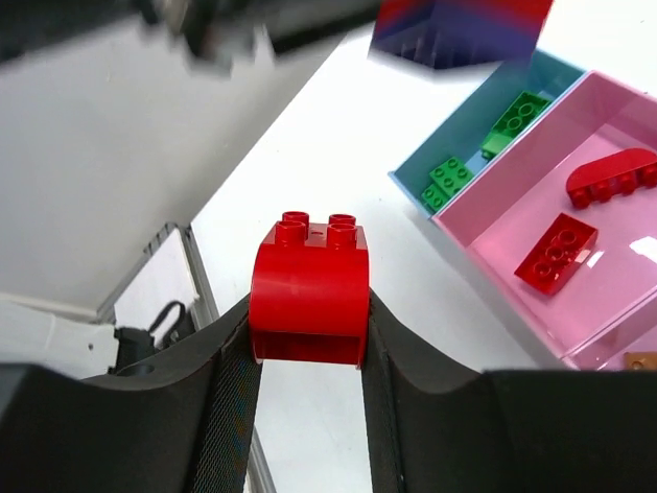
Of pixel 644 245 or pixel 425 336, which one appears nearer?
pixel 644 245

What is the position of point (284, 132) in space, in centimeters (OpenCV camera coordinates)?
(-7.3, -19.0, 68.3)

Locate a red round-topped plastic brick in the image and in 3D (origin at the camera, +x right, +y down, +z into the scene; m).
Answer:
(309,291), at (-0.005, 0.013, 0.113)

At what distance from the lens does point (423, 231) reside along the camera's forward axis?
44.5 cm

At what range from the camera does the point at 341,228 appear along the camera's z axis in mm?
133

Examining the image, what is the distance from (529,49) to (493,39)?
11mm

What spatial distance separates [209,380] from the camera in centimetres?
7.7

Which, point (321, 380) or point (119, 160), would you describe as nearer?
point (321, 380)

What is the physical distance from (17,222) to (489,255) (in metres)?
0.75

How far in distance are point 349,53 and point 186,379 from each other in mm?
666

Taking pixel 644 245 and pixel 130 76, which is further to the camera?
pixel 130 76

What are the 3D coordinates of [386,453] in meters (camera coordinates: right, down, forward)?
(0.011, 0.038, 0.075)

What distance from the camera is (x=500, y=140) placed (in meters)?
0.38

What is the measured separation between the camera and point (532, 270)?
0.34 metres

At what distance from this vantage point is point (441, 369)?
0.08 meters

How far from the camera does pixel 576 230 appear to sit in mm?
324

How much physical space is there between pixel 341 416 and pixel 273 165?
0.41 m

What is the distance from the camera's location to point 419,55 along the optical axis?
0.13m
